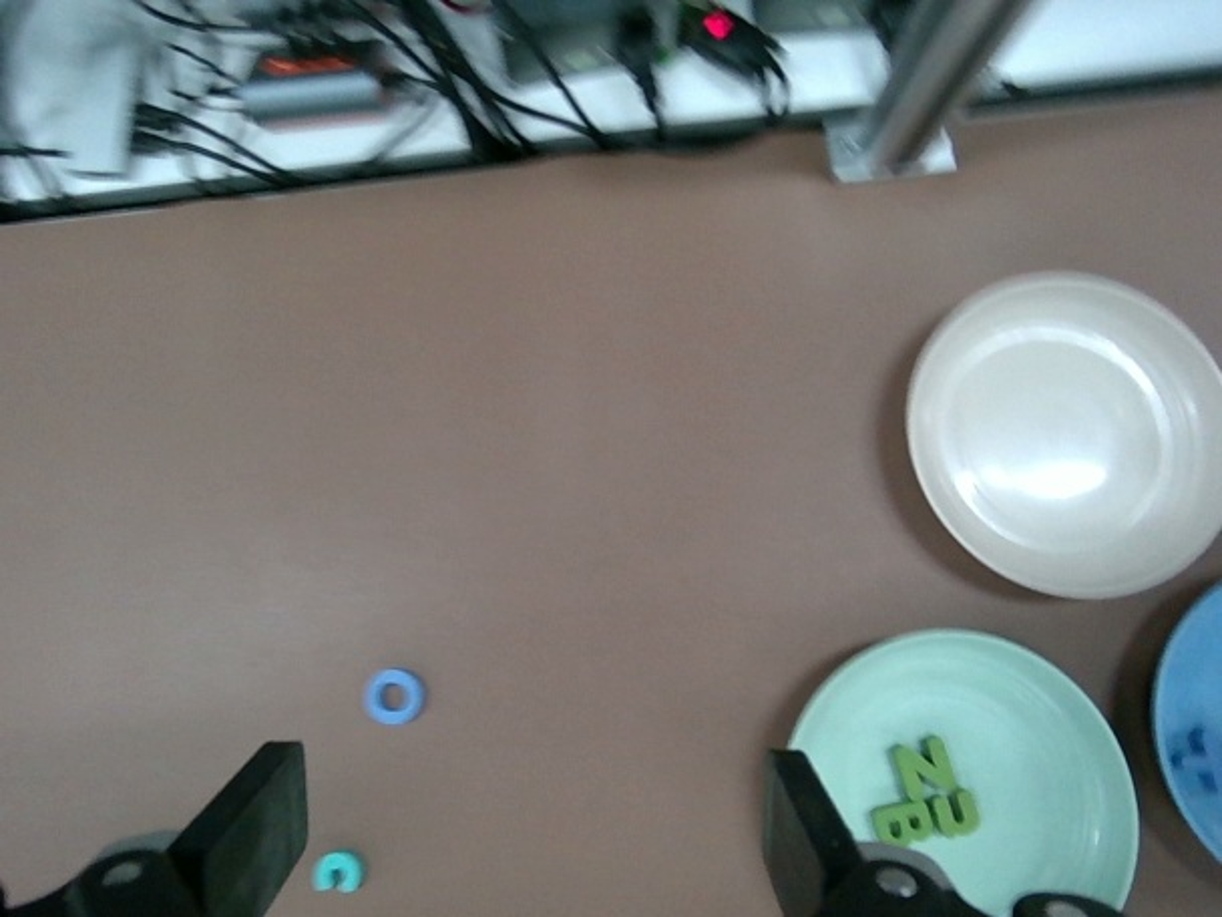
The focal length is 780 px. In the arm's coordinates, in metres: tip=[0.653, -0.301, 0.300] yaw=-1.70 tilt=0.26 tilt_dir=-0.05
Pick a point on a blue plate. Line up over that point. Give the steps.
Blue plate: pixel (1188, 682)
Where the gripper would land: (581, 685)
Gap right in the image: about 0.343 m
Gap up in the image: about -0.005 m
Image right, in the arm's axes = (cos(yaw), sin(yaw)) = (cos(-1.70), sin(-1.70)) = (-0.129, -0.992)
Image up, in the arm's axes = (-sin(yaw), cos(yaw)) = (0.992, -0.129)
Move = gap right * image right + gap up * image up = 0.343 * (-0.129, -0.992) + (-0.005) * (0.992, -0.129) = (-0.049, -0.340) m
Goal = tip + move = (0.653, -0.301) + (-0.049, -0.340) = (0.604, -0.641) m
Length of the move = sqrt((-0.049)^2 + (-0.340)^2) = 0.344 m
Already lined up (within 0.02 m)? 0.344 >= 0.02, so no
